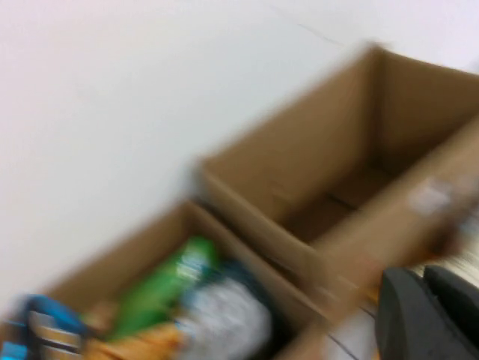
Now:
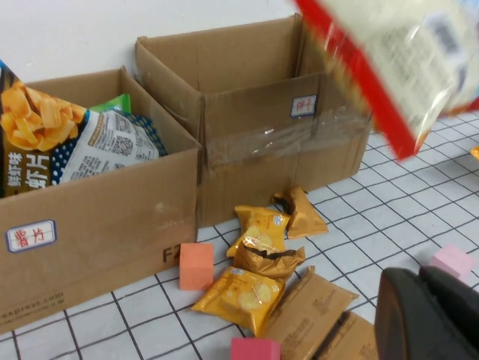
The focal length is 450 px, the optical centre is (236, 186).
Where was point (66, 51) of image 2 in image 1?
[123, 207]
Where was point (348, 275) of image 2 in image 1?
out of view
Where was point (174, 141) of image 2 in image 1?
[286, 299]
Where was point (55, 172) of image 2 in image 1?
out of view
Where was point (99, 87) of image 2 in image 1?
[170, 230]
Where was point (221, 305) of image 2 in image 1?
out of view
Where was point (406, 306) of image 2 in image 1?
on the gripper
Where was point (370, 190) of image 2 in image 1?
out of view
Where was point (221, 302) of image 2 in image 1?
out of view
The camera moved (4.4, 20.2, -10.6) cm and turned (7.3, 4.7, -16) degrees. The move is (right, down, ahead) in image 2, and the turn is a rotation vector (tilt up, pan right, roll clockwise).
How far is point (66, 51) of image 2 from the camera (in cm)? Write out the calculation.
In image 1: (123, 207)
Lens distortion: small
Without the rotation = (123, 207) rotated by (-7.3, -4.7, 16) degrees = (72, 227)
Disparity in y = 227 - 51 = 176 px
Pixels from centre = 227 - 186 = 41 px
Depth = (focal length · move down - pixels from centre · move ahead) / disparity = (450 · 20.2 - 41 · (-10.6)) / 176 = (9090 - (-434.6)) / 176 = 9524.6 / 176 = 54.1 cm
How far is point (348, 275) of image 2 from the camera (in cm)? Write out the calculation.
In image 1: out of view, so can't triangulate
Depth ≈ 52.5 cm
